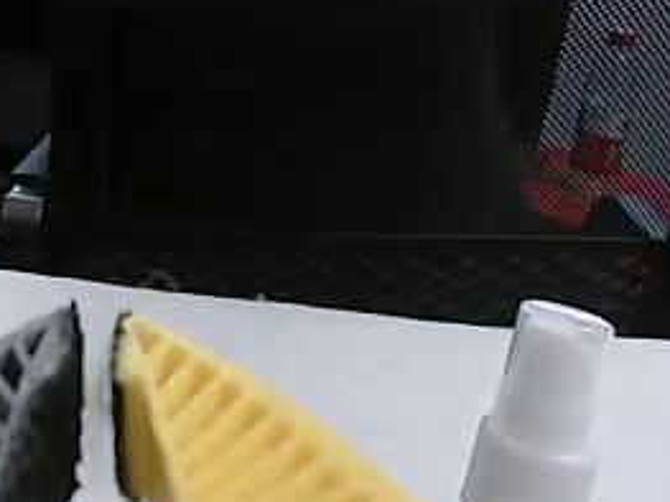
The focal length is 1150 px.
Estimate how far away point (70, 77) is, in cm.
72.5
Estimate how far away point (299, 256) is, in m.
0.76
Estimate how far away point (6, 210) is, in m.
0.79
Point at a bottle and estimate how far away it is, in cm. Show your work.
Pixel: (533, 465)
Opposite edges: (468, 470), (595, 478)
Size in the image = √((595 − 468)² + (478 − 470)²) = 127 px
Actual size ≈ 2.3 cm
Distance = focal length × actual size ÷ size in the image = 1150 × 2.3 ÷ 127 = 20.8 cm
